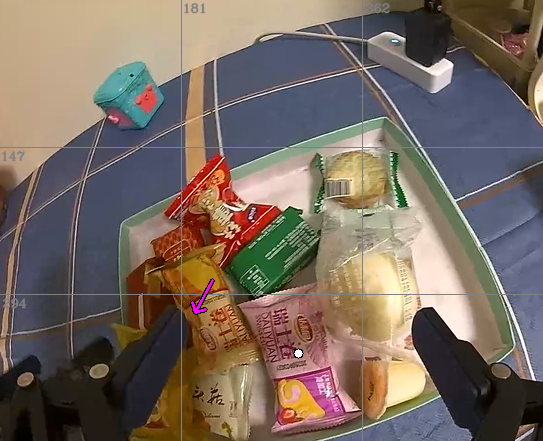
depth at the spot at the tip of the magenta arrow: 0.188 metres.
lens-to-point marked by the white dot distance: 0.169 metres.
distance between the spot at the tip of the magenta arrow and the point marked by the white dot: 0.075 metres.
